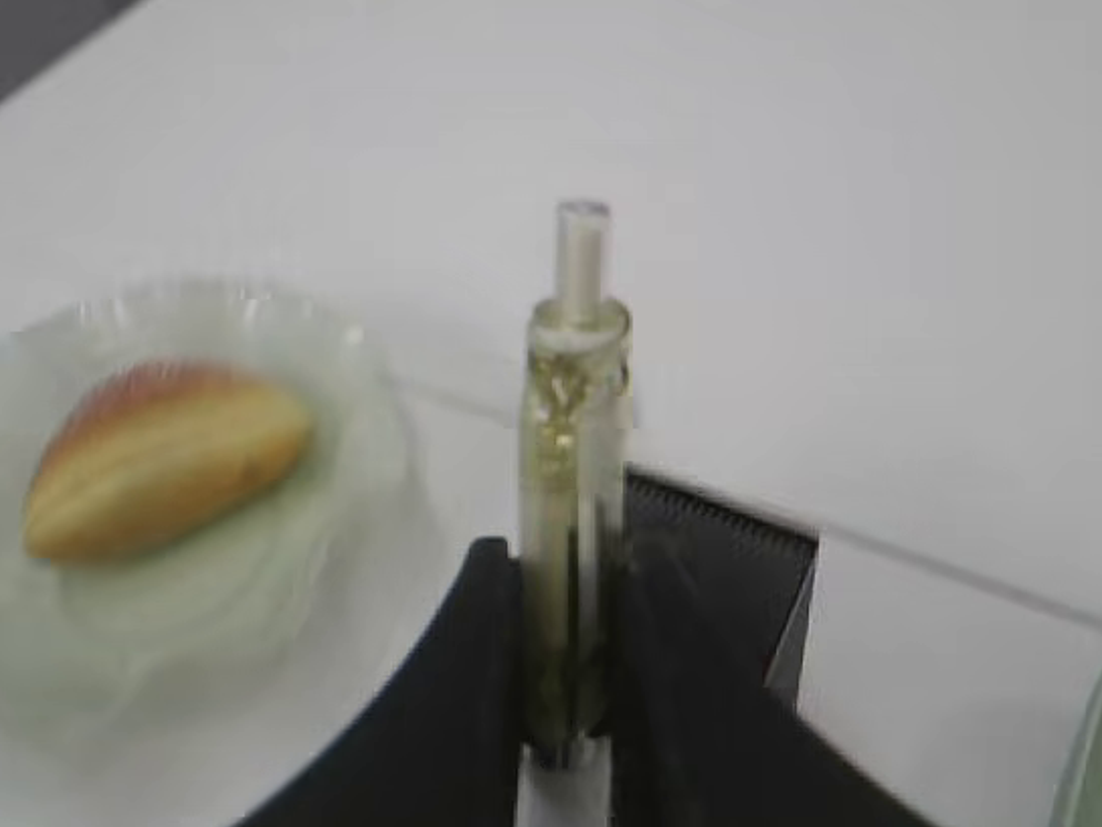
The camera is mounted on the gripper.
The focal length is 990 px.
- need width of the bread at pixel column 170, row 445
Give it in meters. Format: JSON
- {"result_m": 0.071}
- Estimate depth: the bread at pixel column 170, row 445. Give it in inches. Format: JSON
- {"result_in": 15.9}
